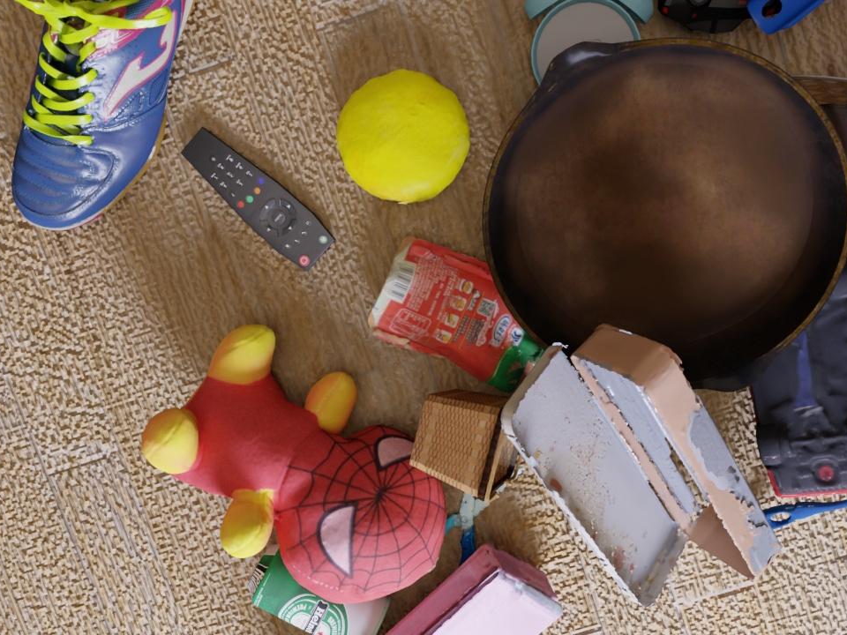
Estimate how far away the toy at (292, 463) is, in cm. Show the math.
Opposite edges: (217, 346), (434, 569)
Actual size ≈ 22.0 cm
Size in the image = √((434 - 217)² + (569 - 346)²) = 311 px
Focal length ≈ 810 px
Depth = focal length × actual size / size in the image = 810 × 22.0 / 311 = 57.3 cm
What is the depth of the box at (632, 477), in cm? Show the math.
Opposite edges: (606, 326), (748, 576)
Actual size ≈ 19.0 cm
Size in the image = √((748 - 606)² + (576 - 326)²) = 288 px
Depth = focal length × actual size / size in the image = 810 × 19.0 / 288 = 53.4 cm
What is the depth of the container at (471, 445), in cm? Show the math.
Opposite edges: (484, 392), (484, 501)
Actual size ≈ 7.6 cm
Size in the image = 501 - 392 = 109 px
Depth = focal length × actual size / size in the image = 810 × 7.6 / 109 = 56.5 cm
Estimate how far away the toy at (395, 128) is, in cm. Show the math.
Opposite edges: (403, 69), (403, 204)
Actual size ≈ 9.5 cm
Size in the image = 204 - 69 = 135 px
Depth = focal length × actual size / size in the image = 810 × 9.5 / 135 = 57.0 cm
